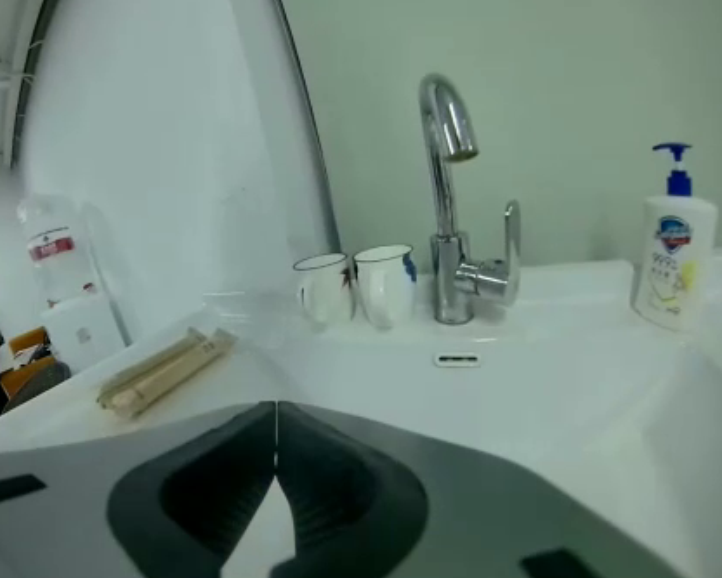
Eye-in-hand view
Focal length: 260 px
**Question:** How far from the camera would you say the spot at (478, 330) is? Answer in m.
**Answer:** Approx. 0.322m.

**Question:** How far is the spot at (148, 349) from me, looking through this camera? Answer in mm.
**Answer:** Approx. 353mm.

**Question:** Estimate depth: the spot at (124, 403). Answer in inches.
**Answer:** Approx. 8.5in.

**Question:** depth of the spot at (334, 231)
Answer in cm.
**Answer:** Approx. 56.8cm.

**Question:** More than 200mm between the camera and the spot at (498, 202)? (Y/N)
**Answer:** Y.

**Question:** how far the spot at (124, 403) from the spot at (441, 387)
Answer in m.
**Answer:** Approx. 0.364m.

